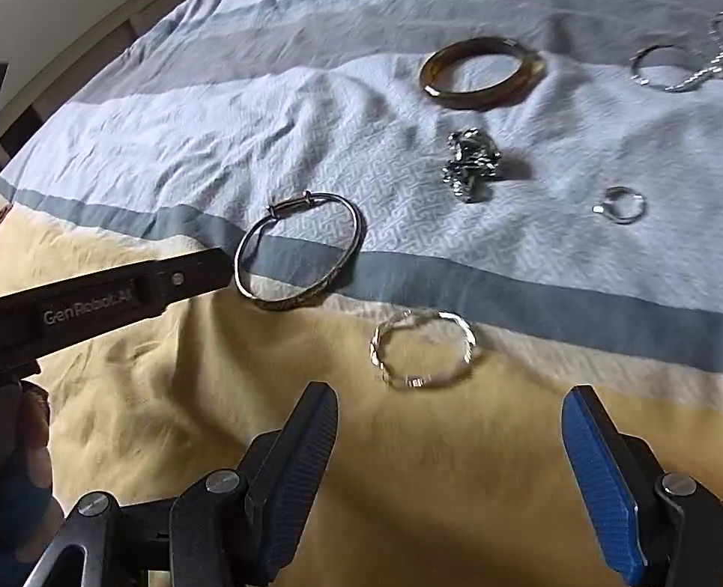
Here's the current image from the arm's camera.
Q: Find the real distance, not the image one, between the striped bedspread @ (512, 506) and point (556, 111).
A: Approximately 19.9 centimeters.
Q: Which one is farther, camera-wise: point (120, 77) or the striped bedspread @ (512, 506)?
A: The farther one is point (120, 77).
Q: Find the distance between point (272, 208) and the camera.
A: 24.8 centimeters from the camera.
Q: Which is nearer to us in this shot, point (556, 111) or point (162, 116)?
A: That would be point (556, 111).
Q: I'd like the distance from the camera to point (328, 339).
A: I'd say 18.2 centimeters.
